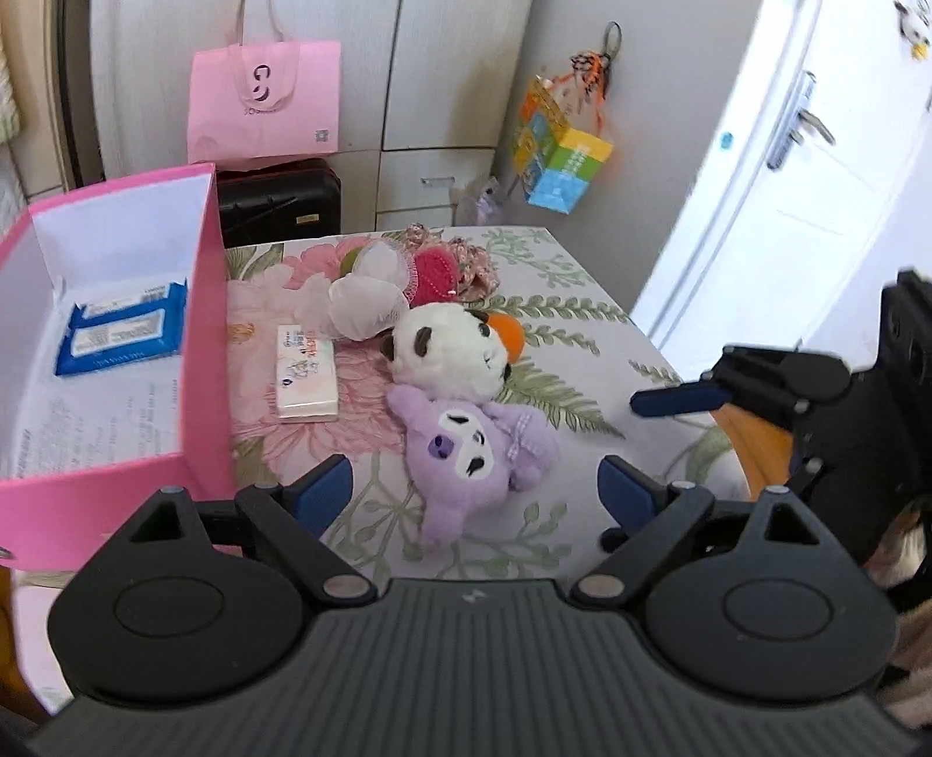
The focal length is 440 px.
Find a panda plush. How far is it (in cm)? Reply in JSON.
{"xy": [441, 348], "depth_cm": 26.8}
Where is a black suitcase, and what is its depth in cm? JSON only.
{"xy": [292, 201], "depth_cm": 77.6}
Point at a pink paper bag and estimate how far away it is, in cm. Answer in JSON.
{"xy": [263, 103], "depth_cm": 68.4}
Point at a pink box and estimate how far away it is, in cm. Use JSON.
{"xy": [147, 427], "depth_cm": 24.0}
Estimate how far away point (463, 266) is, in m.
0.373
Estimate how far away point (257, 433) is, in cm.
26.7
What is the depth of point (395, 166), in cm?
107.4
